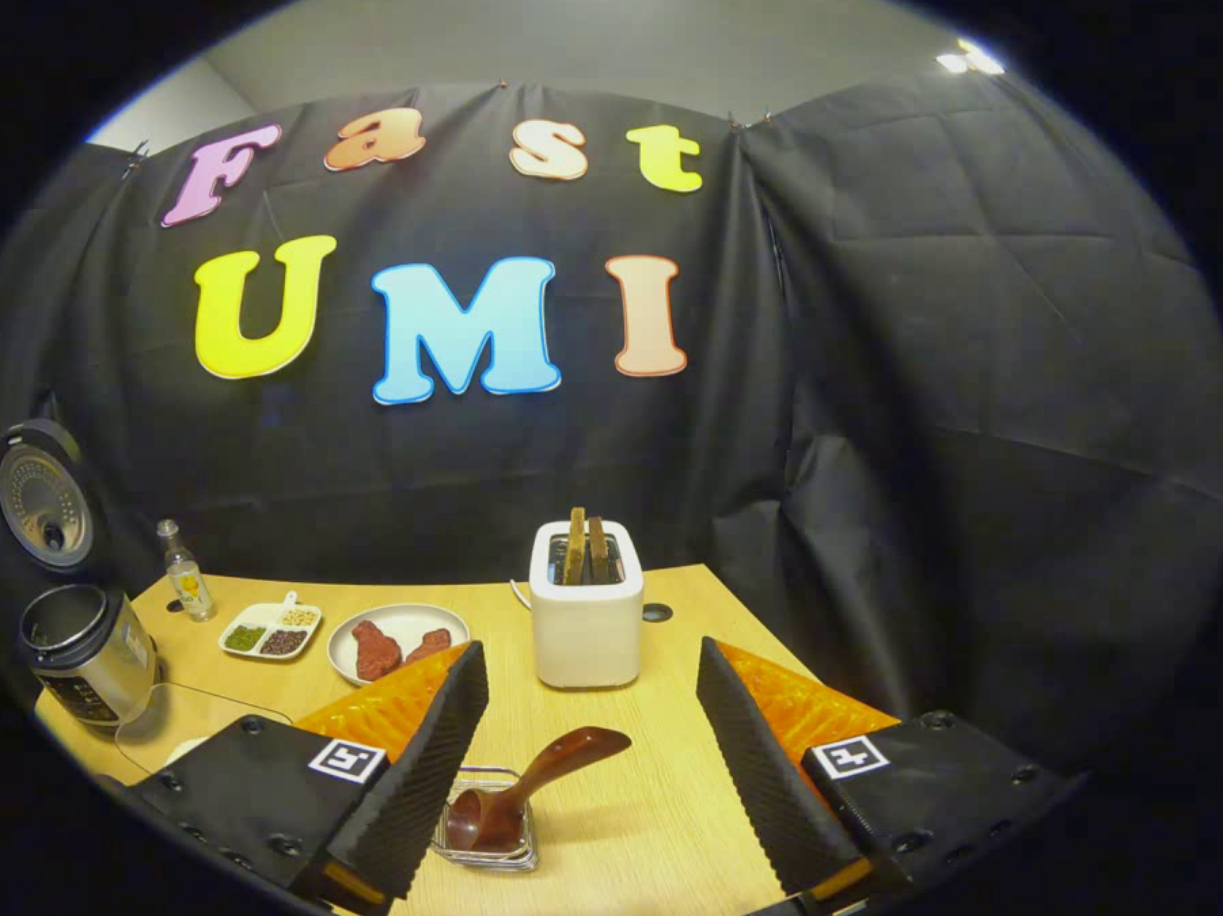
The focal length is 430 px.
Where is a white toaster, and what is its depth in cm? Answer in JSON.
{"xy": [584, 612], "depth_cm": 41.2}
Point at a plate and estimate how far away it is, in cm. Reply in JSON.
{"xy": [403, 619], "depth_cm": 57.3}
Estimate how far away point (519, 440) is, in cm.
85.2
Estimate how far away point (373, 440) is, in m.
0.769
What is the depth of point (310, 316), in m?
0.666
